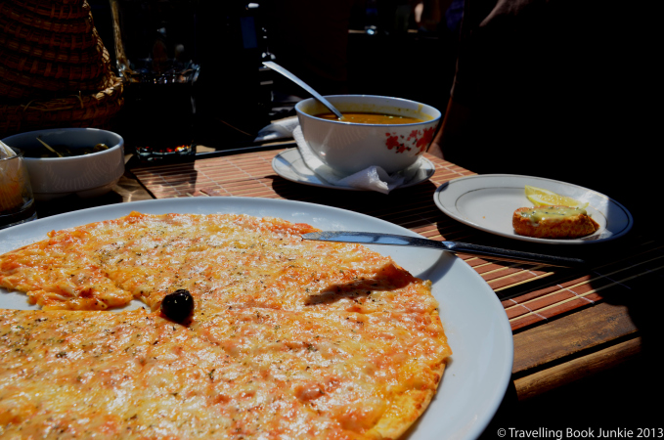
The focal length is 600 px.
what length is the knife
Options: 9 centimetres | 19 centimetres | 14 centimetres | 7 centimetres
19 centimetres
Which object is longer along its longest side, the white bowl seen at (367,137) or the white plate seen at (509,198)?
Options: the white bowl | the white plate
the white plate
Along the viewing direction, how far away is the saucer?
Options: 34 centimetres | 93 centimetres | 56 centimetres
56 centimetres
